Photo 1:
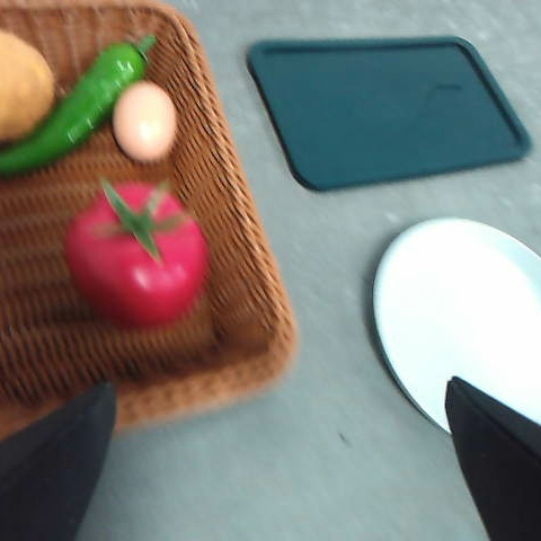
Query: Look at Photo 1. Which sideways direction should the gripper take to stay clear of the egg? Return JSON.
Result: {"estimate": "right"}
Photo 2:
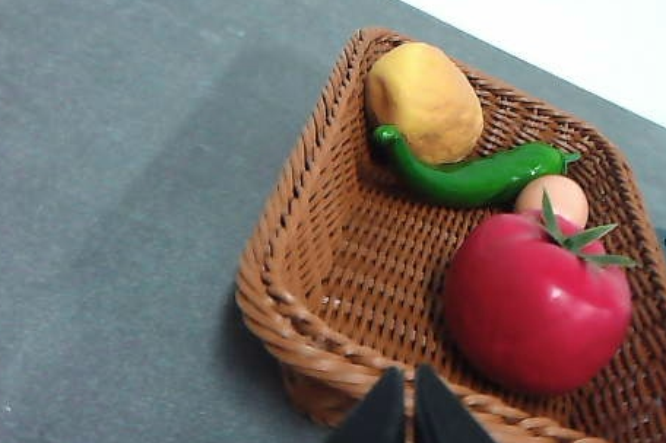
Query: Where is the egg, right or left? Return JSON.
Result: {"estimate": "right"}
